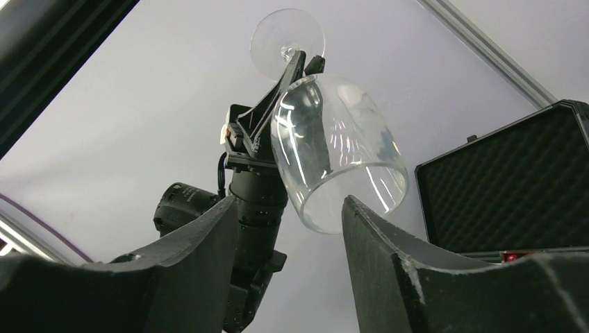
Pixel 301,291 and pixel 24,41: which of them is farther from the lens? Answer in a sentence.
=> Pixel 24,41 lies farther out.
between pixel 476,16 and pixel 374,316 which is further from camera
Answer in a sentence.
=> Pixel 476,16 is deeper.
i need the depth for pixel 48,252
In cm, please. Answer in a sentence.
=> That's 63.1 cm.
